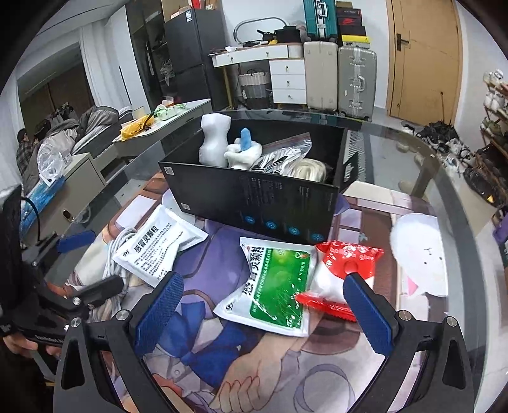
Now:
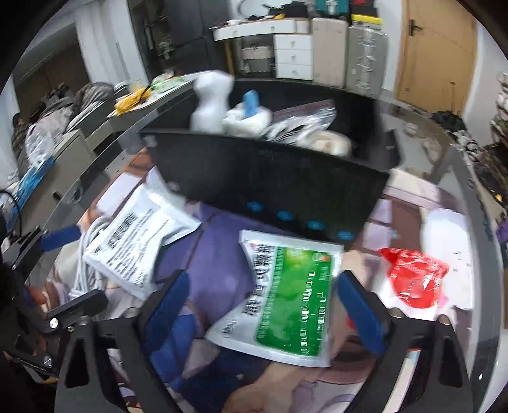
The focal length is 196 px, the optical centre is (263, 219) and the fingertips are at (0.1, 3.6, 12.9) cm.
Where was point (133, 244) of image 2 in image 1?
[156, 249]
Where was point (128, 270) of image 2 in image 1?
[152, 268]
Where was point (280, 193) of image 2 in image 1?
[268, 209]
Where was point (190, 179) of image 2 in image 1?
[198, 201]
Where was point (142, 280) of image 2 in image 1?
[163, 275]
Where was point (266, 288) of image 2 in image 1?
[257, 275]
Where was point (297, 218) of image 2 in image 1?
[281, 226]
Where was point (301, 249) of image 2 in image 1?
[285, 249]
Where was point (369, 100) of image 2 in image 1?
[340, 130]
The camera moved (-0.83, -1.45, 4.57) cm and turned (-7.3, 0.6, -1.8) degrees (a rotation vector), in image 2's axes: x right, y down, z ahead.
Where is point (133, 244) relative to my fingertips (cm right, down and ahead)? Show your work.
Same point in image 1: (156, 249)
Lens distortion: large, but it mostly cancels out here
Without the rotation = (156, 249) rotated by (7.3, -0.6, 1.8) degrees = (154, 221)
Disparity in y = 221 − 244 = -23 px
Pixels from centre = 221 − 219 = 2 px
Depth = (focal length × move down − pixels from centre × move ahead) / disparity = (196 × (-1.45) − 2 × 4.57) / (-23) = (-284.2 − 9.14) / (-23) = -293.34 / (-23) = 12.8 cm
Right of the camera ≈ -10.2 cm
Down from the camera ≈ 1.9 cm
Offset = (right, down, depth) − fingertips = (-10.2, 1.9, 12.8) − (0.1, 3.6, 12.9) = (-10.3, -1.7, -0.1) cm
Would closing now pinch that exact spot? no
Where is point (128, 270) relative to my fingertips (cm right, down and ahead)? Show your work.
Same point in image 1: (152, 268)
Lens distortion: too large to triangulate
Depth by eye ≈ 11.0 cm
Right of the camera ≈ -9.5 cm
Down from the camera ≈ 3.6 cm
Offset = (right, down, depth) − fingertips = (-9.5, 3.6, 11.0) − (0.1, 3.6, 12.9) = (-9.6, 0.0, -1.9) cm
Would closing now pinch that exact spot? no
